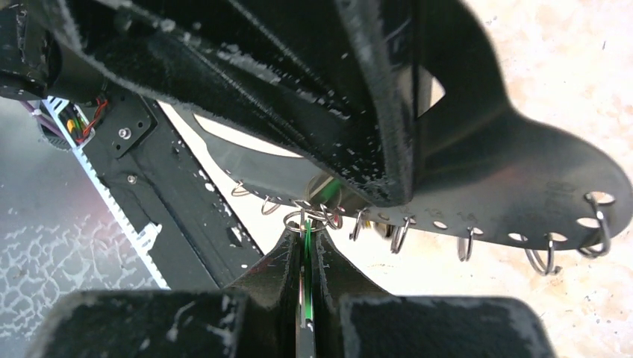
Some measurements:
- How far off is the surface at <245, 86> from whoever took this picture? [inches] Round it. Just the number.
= 3
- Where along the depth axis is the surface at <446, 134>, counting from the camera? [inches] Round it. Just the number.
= 3
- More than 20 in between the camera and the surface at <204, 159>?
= no
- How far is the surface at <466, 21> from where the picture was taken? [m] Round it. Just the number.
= 0.05
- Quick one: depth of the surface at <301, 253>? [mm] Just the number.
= 104
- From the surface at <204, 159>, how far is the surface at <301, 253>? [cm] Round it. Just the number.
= 29
